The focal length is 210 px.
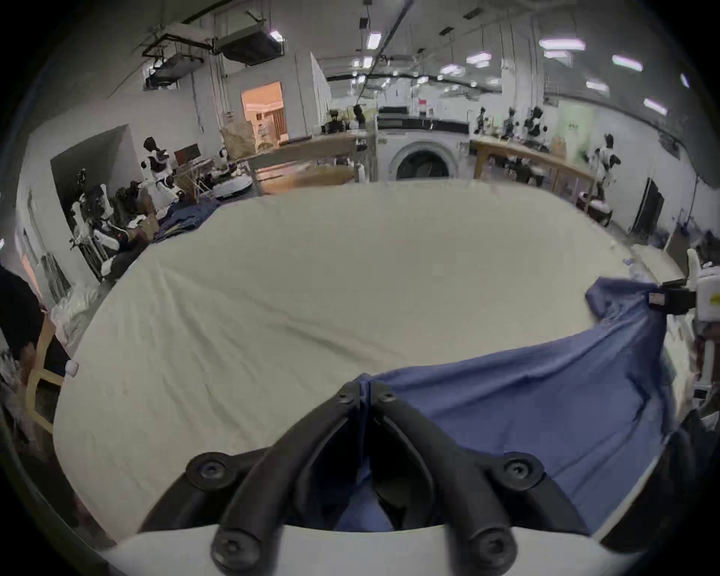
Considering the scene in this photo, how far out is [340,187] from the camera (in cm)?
76.0

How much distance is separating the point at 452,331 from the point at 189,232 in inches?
33.54

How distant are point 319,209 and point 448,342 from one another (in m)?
0.512

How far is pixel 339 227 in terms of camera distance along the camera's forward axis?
49.6cm

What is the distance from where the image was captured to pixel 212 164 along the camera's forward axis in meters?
2.949

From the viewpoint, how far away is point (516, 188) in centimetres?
75.0

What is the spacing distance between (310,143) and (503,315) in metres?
1.292

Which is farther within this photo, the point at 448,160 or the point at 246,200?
the point at 448,160

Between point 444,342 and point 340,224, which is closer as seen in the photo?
point 444,342

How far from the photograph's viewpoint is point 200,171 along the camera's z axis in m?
2.859

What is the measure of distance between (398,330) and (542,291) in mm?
293

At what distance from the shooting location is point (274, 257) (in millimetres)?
416

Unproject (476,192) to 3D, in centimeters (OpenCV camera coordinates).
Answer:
(43.4, -36.2, 67.2)

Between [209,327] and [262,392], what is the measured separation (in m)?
0.158

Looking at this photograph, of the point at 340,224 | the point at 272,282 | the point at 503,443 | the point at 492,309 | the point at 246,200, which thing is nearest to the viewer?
the point at 503,443

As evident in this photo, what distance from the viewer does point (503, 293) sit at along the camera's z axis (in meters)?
0.307

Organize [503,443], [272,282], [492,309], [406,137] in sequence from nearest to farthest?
[503,443] → [492,309] → [272,282] → [406,137]

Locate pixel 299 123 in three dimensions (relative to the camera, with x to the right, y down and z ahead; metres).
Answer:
(-1.595, -4.297, 4.325)

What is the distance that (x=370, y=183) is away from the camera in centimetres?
77.6

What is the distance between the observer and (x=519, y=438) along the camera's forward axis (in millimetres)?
132

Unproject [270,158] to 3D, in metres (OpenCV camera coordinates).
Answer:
(-0.558, -0.809, 1.086)

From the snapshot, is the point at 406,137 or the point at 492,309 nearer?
the point at 492,309

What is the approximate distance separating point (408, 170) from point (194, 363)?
1347 millimetres
